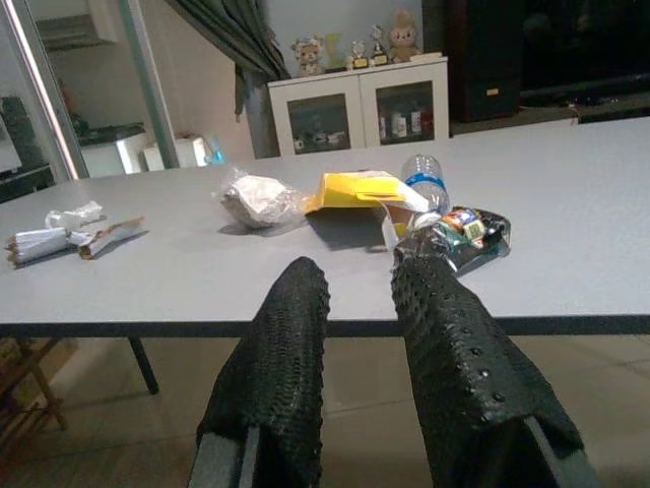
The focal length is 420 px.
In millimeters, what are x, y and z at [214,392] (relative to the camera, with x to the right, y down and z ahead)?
(-18, 23, 64)

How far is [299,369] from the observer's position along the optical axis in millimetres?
63

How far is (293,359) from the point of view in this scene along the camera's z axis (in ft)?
0.211

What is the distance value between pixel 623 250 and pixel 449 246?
0.141 metres

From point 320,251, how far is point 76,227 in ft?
1.354

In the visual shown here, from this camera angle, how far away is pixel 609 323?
260 mm

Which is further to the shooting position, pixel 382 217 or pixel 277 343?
pixel 382 217

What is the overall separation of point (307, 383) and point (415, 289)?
0.034 m

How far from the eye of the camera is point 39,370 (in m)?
1.072

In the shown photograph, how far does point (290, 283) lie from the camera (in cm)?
8.5

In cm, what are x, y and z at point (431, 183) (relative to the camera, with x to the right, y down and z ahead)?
(10.7, -6.2, 42.4)

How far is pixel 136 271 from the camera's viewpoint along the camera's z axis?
430 mm

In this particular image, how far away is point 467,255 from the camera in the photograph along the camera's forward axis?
32.0 centimetres

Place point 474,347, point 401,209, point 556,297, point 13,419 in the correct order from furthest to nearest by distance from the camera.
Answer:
point 13,419, point 401,209, point 556,297, point 474,347

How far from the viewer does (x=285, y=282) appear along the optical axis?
8.6cm

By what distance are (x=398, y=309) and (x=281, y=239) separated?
0.370 m

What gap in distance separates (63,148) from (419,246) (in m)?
1.765

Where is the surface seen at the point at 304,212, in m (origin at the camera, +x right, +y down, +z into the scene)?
(-0.028, -0.036, 0.494)

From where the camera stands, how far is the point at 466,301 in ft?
0.249

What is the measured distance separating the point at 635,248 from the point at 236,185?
0.387 meters

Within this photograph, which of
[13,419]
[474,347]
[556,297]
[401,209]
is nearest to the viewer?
[474,347]

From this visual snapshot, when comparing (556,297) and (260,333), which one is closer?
(260,333)

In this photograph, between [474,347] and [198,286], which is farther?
[198,286]
